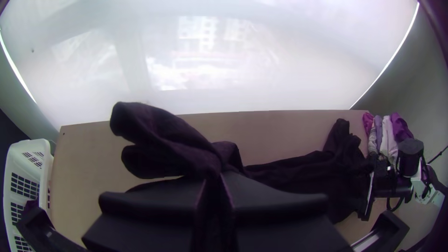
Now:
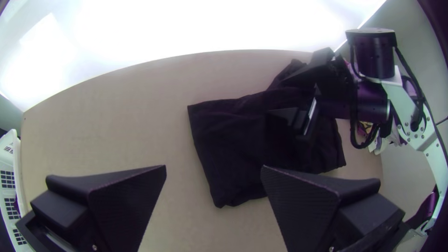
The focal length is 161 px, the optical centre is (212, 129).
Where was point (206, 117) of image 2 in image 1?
[292, 169]
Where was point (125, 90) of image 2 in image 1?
[213, 137]
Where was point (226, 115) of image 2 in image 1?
[305, 168]
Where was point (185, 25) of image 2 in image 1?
[245, 77]
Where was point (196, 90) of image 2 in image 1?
[277, 145]
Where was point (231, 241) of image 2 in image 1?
out of view
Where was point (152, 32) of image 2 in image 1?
[214, 78]
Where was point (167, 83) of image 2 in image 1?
[253, 136]
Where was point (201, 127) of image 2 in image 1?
[288, 177]
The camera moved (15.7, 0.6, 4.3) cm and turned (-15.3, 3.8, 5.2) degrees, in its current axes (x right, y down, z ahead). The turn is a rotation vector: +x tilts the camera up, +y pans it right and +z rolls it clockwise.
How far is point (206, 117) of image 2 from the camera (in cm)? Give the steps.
Match in image 1: (292, 169)
Lens distortion: too large to triangulate
Depth by eye ≈ 27.5 cm
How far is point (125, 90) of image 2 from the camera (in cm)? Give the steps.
Match in image 1: (213, 137)
Lens distortion: too large to triangulate
Depth by eye ≈ 29.0 cm
